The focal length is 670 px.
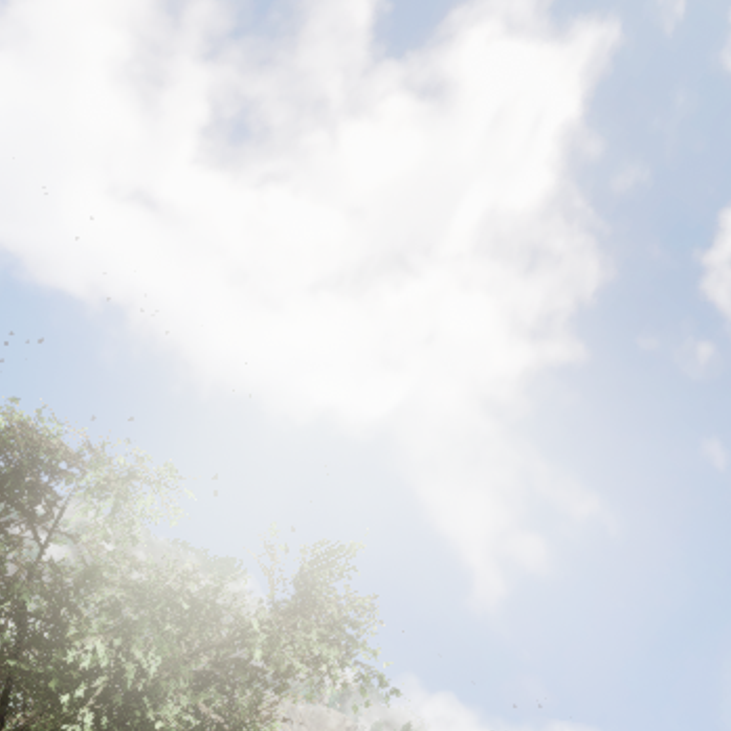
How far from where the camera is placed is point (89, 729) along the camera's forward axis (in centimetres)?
393

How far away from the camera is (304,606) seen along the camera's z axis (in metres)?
4.65

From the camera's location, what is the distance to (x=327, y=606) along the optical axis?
523 centimetres

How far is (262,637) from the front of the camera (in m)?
4.25

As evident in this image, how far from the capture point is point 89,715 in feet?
12.4
